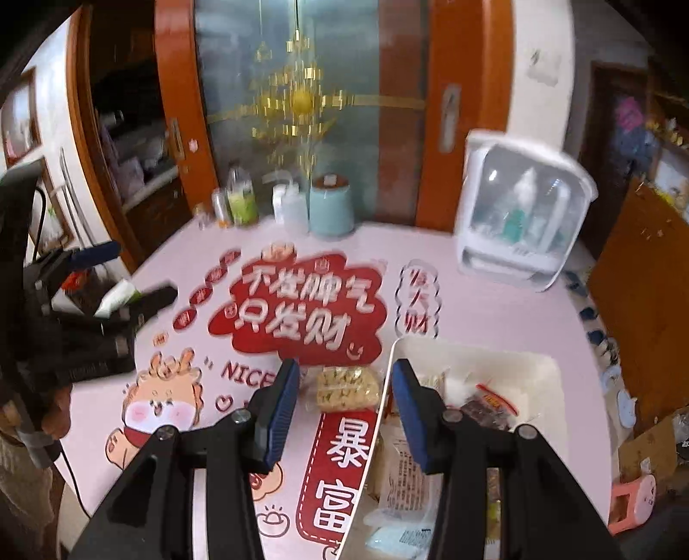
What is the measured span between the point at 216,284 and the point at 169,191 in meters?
1.320

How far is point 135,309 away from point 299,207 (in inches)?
21.00

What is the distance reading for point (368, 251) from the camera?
601mm

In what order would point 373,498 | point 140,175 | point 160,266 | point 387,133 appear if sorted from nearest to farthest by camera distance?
point 373,498, point 387,133, point 160,266, point 140,175

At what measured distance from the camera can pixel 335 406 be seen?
1.074 ft

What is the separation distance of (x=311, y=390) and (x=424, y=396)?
0.911 ft

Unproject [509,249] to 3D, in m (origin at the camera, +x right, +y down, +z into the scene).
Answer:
(0.319, -0.093, 0.434)

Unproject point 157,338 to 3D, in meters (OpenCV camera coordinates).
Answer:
(-0.379, 0.084, 0.429)

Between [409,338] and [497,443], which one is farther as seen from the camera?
[409,338]

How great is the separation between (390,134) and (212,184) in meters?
0.547

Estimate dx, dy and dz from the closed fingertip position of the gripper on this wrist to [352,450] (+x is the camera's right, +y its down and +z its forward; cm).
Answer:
(0.8, 16.4, 17.3)

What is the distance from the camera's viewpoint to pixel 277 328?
44.9cm

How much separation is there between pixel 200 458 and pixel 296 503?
278mm

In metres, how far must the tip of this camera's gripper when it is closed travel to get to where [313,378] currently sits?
0.244

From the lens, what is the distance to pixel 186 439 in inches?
2.64

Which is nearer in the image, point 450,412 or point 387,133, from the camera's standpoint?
point 450,412

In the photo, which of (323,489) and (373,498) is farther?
(323,489)

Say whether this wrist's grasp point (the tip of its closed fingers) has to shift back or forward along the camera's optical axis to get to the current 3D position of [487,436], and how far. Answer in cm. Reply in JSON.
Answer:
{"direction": "back", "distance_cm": 6.1}

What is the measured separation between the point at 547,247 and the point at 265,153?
731 mm

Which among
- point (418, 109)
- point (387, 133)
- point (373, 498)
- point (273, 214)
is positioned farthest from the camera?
point (273, 214)

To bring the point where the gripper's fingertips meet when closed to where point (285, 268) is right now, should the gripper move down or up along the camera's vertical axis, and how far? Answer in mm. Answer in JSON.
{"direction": "up", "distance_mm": 98}

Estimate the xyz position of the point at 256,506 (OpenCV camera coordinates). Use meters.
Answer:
(-0.112, 0.266, 0.242)

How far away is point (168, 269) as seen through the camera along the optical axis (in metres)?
0.585

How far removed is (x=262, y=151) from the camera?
632 millimetres

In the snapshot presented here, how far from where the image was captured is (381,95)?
47.7cm

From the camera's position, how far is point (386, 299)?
0.491 meters

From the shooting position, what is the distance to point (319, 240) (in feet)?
2.094
